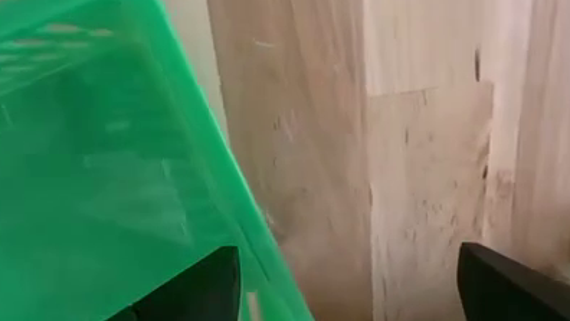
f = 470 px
depth of the spot at pixel (256, 69) - 14.5cm.
range to the spot at pixel (2, 279) - 15.2cm.
distance camera to the spot at pixel (297, 174) - 15.9cm.
range to the spot at pixel (291, 254) - 17.1cm.
lens-to-spot at pixel (376, 176) distance - 16.3cm.
